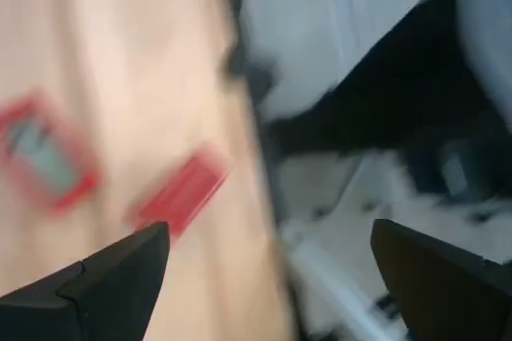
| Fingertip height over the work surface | 14 cm |
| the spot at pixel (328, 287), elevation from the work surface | 4 cm |
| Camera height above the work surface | 22 cm |
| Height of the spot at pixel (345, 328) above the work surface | 5 cm |
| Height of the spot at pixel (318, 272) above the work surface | 4 cm |
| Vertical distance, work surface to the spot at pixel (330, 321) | 4 cm |
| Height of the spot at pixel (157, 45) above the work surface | 0 cm |
